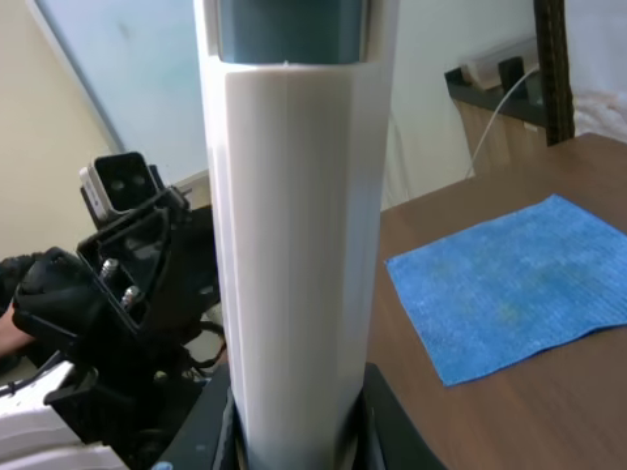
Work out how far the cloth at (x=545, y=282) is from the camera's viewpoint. approx. 56.8 cm
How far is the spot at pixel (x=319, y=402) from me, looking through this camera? approx. 7.0 cm
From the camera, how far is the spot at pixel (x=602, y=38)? approx. 76.6 cm
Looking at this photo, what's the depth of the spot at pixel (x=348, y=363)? approx. 7.1 cm
